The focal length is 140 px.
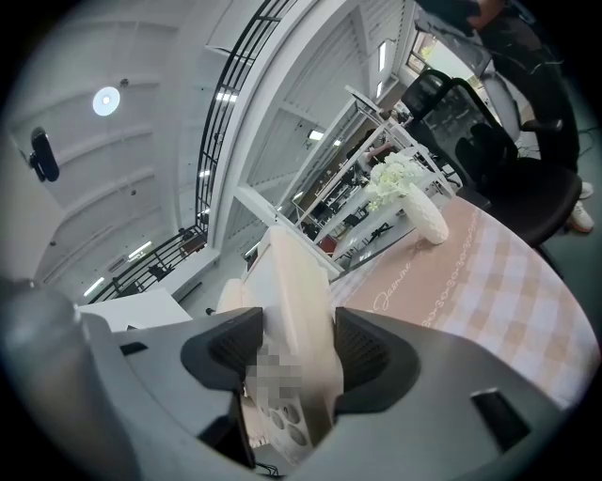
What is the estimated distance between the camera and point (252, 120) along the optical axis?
4.898 ft

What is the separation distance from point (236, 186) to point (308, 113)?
1.781 m

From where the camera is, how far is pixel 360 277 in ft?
1.966

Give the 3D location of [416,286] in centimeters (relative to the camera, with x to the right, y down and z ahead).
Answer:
(31.6, 12.8, 30.7)

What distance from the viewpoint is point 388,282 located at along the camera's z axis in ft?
1.378

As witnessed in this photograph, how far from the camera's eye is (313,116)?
2.144 m

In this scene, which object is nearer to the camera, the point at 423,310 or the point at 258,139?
the point at 423,310

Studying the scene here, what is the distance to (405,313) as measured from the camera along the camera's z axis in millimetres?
278

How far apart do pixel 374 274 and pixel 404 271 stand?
5.88 inches

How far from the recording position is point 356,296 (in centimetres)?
52.4

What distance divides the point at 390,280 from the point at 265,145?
2.136 metres

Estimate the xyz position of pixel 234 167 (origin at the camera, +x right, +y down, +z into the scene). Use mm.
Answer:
(-1039, -1155, 2046)

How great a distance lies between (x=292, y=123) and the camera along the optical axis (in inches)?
83.65

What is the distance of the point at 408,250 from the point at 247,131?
7.242 ft

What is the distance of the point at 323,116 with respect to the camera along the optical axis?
2270 millimetres

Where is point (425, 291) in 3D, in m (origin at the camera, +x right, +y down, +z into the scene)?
(0.313, 0.131, 0.268)

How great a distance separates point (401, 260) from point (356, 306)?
0.769ft

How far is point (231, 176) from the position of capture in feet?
7.114

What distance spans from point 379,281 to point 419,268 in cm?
15.8
